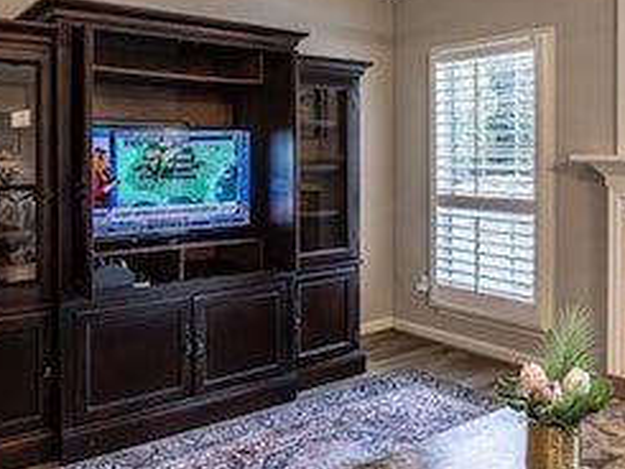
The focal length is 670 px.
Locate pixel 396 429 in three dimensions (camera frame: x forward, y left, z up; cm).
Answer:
(330, -40, -90)

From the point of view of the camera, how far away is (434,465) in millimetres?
1920

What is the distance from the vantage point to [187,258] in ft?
12.5

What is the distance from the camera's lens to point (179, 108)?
3784mm

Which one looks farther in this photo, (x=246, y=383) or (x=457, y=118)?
(x=457, y=118)

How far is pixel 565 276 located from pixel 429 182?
44.8 inches

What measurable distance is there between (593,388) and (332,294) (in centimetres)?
232

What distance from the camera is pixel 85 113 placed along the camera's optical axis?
117 inches

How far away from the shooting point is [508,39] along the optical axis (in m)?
3.99

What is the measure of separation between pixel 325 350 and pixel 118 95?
1852 mm

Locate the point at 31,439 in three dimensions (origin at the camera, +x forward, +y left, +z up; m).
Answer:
(3.00, 1.18, -0.84)

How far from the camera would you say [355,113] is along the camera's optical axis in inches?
160

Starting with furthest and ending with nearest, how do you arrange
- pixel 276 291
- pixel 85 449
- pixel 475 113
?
pixel 475 113, pixel 276 291, pixel 85 449

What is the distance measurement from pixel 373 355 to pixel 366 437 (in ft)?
4.11

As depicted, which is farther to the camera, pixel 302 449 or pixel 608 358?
pixel 608 358

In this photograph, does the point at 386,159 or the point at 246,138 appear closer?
the point at 246,138

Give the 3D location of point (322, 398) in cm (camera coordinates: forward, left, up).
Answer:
(371, -6, -85)

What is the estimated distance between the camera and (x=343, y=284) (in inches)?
160

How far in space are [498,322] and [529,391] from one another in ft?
8.41

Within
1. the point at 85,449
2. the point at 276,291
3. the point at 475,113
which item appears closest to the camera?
the point at 85,449

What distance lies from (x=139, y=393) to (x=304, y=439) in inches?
31.1

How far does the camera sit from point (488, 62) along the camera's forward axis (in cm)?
415

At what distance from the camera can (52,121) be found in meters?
2.92
